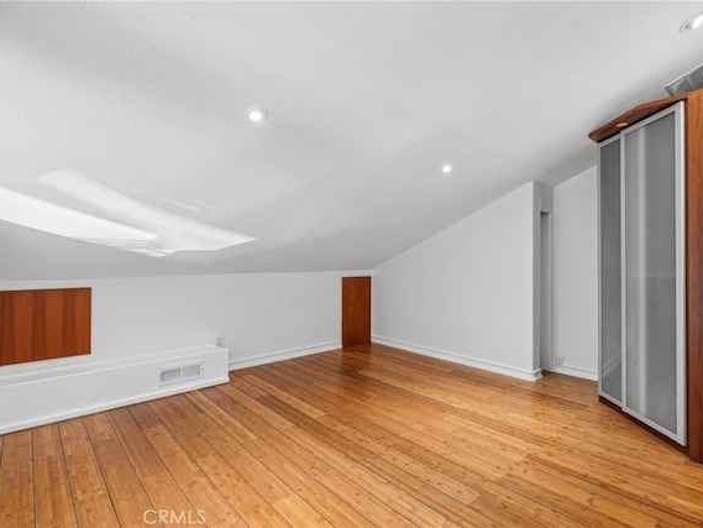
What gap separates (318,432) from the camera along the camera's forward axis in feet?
9.48

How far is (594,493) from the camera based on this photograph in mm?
2147

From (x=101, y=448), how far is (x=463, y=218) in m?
4.45

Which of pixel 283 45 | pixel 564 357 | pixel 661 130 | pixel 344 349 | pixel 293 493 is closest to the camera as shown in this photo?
pixel 283 45

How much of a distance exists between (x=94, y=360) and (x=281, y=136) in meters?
2.99

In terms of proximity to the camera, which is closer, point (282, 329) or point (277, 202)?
point (277, 202)

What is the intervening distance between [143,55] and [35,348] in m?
3.07

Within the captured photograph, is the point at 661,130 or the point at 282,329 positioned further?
the point at 282,329

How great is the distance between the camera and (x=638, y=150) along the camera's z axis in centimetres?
296

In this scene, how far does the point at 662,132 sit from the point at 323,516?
3520 millimetres

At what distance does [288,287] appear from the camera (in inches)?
199

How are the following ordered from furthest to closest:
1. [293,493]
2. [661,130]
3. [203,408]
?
[203,408], [661,130], [293,493]

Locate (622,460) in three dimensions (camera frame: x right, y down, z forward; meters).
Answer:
(1.86, 1.35, 2.51)

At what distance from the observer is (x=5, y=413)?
2.77 m

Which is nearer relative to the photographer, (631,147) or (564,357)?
(631,147)

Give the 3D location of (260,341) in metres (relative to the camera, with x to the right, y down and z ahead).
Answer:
(-1.23, 1.04, 4.73)

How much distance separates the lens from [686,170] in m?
2.55

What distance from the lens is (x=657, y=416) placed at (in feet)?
9.18

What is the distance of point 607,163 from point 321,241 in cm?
291

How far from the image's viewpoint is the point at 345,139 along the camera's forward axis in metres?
2.45

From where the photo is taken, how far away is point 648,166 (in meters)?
2.87

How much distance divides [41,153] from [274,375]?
319 centimetres

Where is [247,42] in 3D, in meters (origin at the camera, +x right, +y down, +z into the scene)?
(-0.47, -0.99, 1.58)
